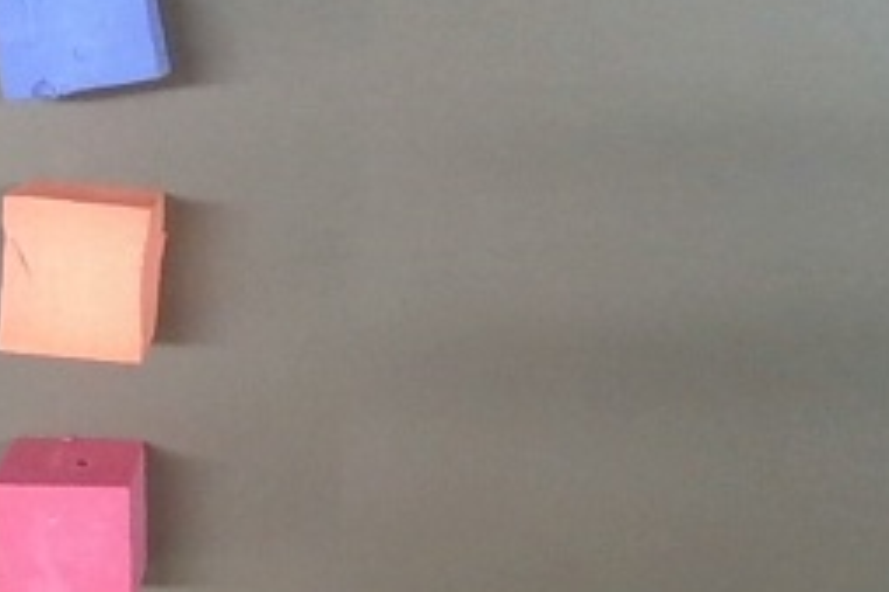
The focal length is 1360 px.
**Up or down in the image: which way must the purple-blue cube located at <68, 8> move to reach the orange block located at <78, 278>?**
Down

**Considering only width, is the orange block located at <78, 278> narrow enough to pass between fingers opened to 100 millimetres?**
Yep

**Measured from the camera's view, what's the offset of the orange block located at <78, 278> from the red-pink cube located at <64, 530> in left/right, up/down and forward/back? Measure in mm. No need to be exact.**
8 millimetres to the right, 104 millimetres up, 17 millimetres back

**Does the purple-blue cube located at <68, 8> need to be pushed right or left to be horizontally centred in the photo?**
Right

